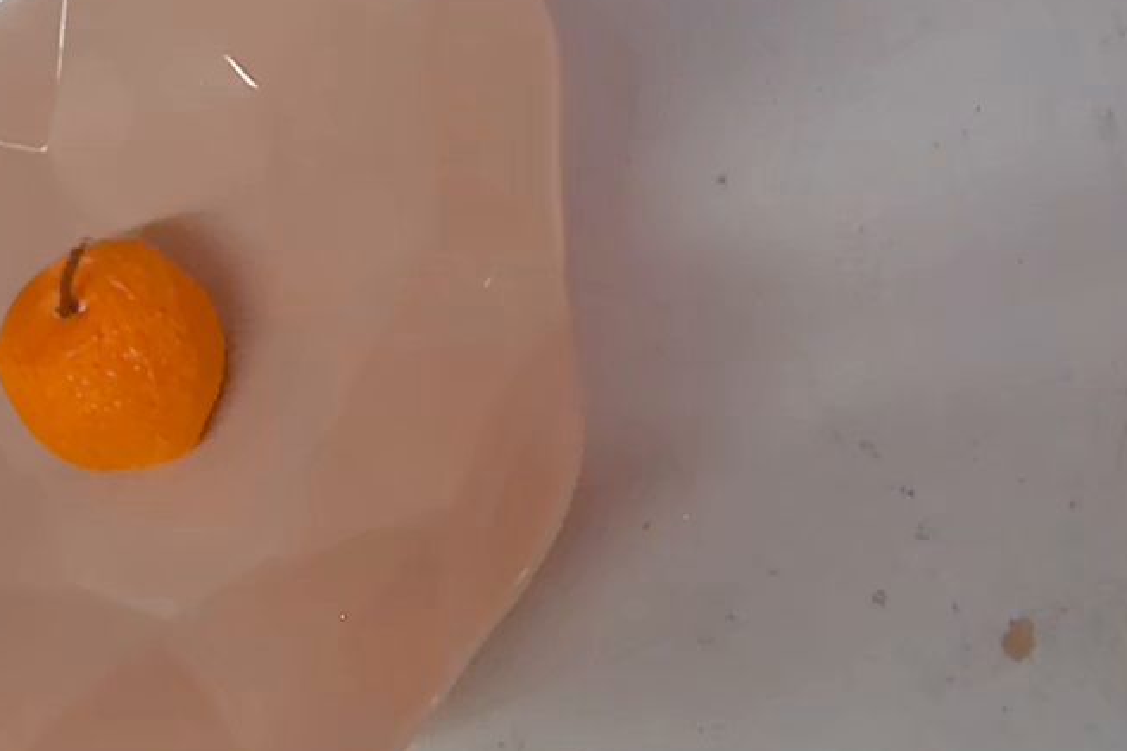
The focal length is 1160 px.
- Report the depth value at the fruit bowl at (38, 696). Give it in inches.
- That's 11.4 in.
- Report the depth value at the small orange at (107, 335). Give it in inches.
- That's 10.8 in.
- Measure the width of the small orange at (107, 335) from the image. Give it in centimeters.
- Somewhere near 5.2 cm.
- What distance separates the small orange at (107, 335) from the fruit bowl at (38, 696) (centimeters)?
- approx 8.6 cm
